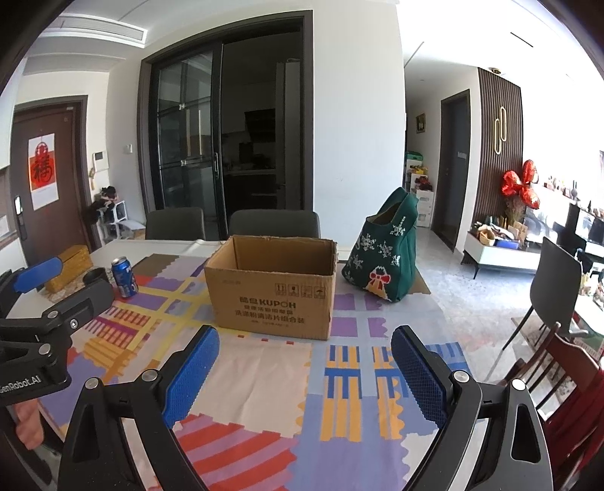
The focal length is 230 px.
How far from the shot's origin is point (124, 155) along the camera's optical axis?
1.525 metres

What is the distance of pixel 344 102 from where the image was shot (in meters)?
1.216

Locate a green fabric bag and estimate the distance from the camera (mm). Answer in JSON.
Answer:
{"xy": [384, 257], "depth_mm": 500}

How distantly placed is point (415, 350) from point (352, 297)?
476mm

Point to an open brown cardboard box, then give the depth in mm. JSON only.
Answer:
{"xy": [272, 286], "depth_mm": 380}

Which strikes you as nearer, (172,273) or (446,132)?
(172,273)

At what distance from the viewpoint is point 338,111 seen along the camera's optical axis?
124.9cm

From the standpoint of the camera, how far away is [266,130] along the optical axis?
323.3 centimetres

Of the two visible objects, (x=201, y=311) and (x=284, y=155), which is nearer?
(x=201, y=311)

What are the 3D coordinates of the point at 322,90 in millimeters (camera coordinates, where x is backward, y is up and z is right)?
(-1193, 1076, 111)

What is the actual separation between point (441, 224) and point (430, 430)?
11.897ft

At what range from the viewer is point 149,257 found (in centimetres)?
76.4

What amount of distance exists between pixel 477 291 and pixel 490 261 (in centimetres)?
37.2

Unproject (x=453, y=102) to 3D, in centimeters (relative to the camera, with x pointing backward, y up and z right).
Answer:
(-216.5, 218.3, 204.8)

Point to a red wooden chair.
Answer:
[566, 377]

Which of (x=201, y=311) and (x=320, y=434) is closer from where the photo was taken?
(x=320, y=434)

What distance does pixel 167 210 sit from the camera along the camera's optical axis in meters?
1.006

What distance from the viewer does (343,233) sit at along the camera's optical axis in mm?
1615

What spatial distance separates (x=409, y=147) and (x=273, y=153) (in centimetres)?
284.3

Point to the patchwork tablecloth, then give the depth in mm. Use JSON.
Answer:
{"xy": [264, 382], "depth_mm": 342}

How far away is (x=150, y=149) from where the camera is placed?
1579 mm

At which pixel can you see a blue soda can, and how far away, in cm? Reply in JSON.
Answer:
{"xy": [125, 276], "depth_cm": 49.7}
